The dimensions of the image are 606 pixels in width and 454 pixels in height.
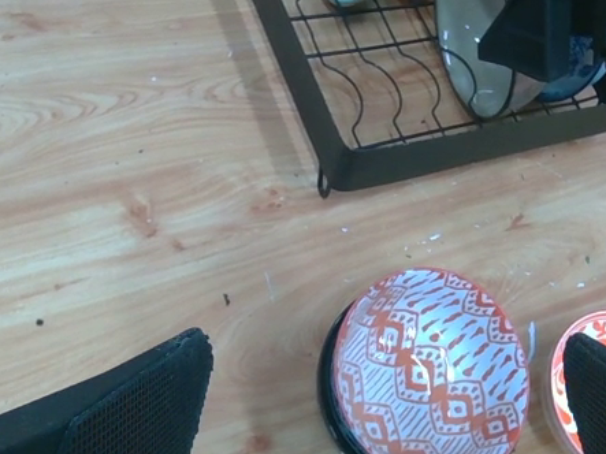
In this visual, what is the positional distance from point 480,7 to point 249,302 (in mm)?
289

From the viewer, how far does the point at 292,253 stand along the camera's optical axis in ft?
1.380

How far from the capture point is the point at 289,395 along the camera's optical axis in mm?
375

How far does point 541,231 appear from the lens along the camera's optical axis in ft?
1.509

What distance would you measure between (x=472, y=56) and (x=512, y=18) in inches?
4.52

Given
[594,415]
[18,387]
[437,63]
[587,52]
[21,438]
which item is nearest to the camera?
[21,438]

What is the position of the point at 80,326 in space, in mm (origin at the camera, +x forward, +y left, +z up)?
(379, 134, -61)

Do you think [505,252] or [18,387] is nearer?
[18,387]

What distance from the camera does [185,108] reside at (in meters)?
0.462

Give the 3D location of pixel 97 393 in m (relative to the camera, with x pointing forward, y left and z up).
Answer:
(0.102, 0.034, -0.028)

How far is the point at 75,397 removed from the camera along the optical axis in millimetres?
102

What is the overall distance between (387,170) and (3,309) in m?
0.255

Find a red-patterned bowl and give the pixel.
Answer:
(427, 376)

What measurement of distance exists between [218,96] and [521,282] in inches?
10.77

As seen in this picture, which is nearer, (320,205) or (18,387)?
(18,387)

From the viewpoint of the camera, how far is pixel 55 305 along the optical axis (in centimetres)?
38.2

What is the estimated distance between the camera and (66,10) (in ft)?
1.594

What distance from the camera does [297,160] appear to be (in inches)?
17.96
